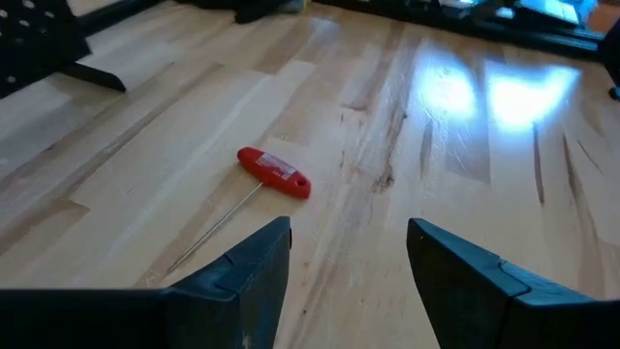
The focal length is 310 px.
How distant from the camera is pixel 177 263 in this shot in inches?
8.69

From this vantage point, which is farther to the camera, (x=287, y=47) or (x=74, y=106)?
(x=287, y=47)

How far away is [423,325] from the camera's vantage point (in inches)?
8.08

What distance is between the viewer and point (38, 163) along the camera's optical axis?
0.897ft

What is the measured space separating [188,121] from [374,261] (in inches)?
9.20

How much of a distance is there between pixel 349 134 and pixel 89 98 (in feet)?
0.944

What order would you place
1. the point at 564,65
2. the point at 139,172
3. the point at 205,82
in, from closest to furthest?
the point at 139,172
the point at 205,82
the point at 564,65

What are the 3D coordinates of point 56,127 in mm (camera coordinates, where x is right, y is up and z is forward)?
(-253, 50, 306)

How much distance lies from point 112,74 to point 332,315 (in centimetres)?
37.8

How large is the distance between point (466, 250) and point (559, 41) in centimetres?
62.1

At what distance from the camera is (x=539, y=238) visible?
260mm

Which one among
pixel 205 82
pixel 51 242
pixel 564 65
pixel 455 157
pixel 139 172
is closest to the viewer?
pixel 51 242

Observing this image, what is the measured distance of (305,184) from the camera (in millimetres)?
263

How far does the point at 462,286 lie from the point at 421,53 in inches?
18.99

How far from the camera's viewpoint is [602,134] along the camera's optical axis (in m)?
0.372

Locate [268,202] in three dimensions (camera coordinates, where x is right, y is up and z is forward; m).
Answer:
(-0.037, -0.020, 0.264)

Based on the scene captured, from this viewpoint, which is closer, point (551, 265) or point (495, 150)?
point (551, 265)

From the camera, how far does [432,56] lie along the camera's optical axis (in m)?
0.478

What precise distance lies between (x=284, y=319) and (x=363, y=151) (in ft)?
0.588

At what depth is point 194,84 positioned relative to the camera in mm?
374

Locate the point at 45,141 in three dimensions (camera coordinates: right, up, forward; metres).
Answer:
(-0.253, 0.035, 0.293)

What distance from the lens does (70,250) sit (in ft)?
0.723

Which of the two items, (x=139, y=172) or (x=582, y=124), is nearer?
(x=139, y=172)
